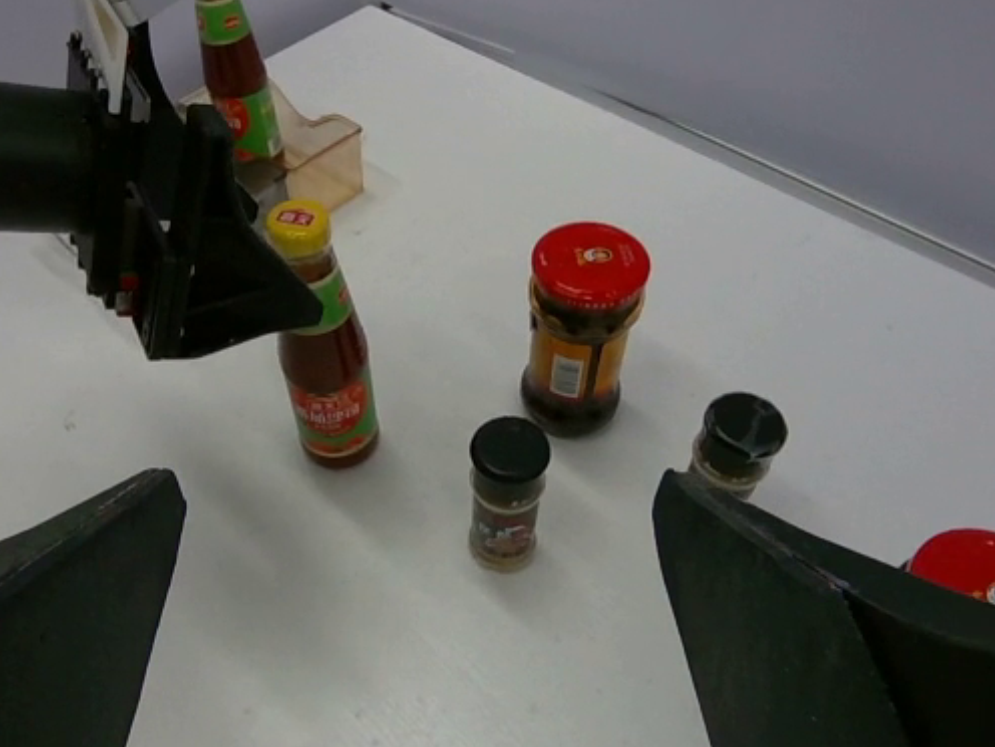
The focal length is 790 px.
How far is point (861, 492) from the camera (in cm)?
48.6
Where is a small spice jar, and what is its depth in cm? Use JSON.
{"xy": [510, 448], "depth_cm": 39.7}
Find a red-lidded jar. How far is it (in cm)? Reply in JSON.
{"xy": [977, 563], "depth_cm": 31.2}
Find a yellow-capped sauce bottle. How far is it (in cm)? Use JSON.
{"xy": [327, 356], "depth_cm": 43.4}
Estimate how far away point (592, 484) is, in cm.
49.8
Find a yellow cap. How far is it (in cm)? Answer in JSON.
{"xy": [295, 221], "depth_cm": 38.5}
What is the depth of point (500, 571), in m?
0.463
